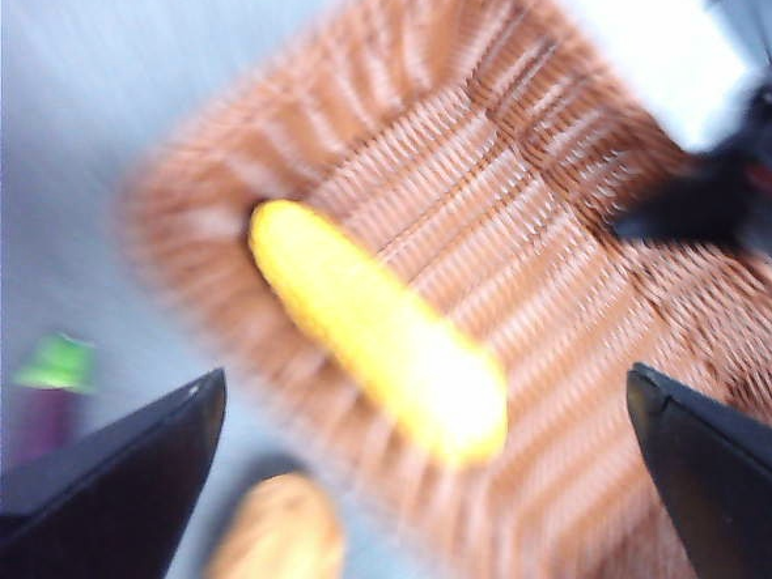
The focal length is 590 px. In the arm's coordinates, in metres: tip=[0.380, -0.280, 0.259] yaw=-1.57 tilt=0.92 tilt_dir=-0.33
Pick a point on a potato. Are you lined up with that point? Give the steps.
Potato: pixel (281, 527)
Where the gripper would land if it went straight down: (273, 494)
Error right in the image ≈ 0.005 m
Error up in the image ≈ -0.015 m
Image right, in the arm's axes = (cos(yaw), sin(yaw)) = (cos(-1.57), sin(-1.57)) = (0.001, -1.000)
Image up, in the arm's axes = (-sin(yaw), cos(yaw)) = (1.000, 0.001)
Move = error right · image right + error up · image up = 0.005 · (0.001, -1.000) + (-0.015) · (1.000, 0.001) = (-0.015, -0.005) m
New position = tip + move = (0.380, -0.280) + (-0.015, -0.005) = (0.365, -0.285) m
Distance to move = √((-0.015)² + (-0.005)²) = 0.016 m
Lined up (within 0.02 m)? 0.016 < 0.02, so yes
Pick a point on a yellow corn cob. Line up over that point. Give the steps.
Yellow corn cob: pixel (381, 331)
Where the gripper would land if it went straight down: (273, 494)
Error right in the image ≈ 0.032 m
Error up in the image ≈ 0.067 m
Image right, in the arm's axes = (cos(yaw), sin(yaw)) = (cos(-1.57), sin(-1.57)) = (0.001, -1.000)
Image up, in the arm's axes = (-sin(yaw), cos(yaw)) = (1.000, 0.001)
Move = error right · image right + error up · image up = 0.032 · (0.001, -1.000) + 0.067 · (1.000, 0.001) = (0.067, -0.032) m
New position = tip + move = (0.380, -0.280) + (0.067, -0.032) = (0.447, -0.312) m
Distance to move = √(0.067² + (-0.032)²) = 0.074 m
Already lined up (within 0.02 m)? 0.074 ≥ 0.02, so no
